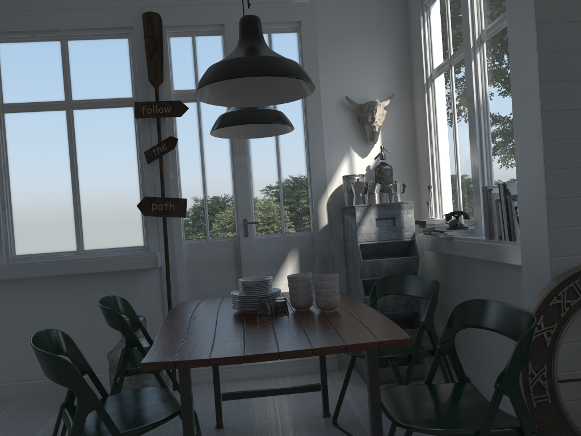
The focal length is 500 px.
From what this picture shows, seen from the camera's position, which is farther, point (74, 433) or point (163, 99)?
point (163, 99)

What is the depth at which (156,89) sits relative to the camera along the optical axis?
4570mm

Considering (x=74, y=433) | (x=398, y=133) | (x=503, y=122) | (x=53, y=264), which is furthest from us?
(x=398, y=133)

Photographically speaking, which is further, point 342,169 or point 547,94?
point 342,169

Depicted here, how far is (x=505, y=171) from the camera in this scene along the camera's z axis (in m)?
3.40

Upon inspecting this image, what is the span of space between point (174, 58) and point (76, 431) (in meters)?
3.61

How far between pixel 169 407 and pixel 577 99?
2.55 m

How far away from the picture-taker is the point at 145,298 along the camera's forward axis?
4.69 meters

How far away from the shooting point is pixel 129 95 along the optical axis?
185 inches

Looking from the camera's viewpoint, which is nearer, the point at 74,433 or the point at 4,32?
the point at 74,433

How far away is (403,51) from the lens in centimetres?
487

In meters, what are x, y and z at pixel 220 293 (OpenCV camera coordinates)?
(-0.67, 0.63, 4.79)

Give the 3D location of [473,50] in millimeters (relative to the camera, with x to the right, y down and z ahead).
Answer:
(1307, -1263, 3594)

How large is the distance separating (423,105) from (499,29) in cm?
132

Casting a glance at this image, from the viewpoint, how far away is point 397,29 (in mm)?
4864

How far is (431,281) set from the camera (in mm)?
3324

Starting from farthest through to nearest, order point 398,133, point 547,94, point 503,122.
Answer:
point 398,133
point 503,122
point 547,94

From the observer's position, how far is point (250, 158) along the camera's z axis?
4812 millimetres

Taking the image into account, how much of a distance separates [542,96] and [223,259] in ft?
10.2

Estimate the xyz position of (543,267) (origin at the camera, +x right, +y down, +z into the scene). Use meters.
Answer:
(1.32, 0.21, 2.62)

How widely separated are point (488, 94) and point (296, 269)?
2.30 m

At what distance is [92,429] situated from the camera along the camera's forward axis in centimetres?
228

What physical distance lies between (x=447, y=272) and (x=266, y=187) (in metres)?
1.84
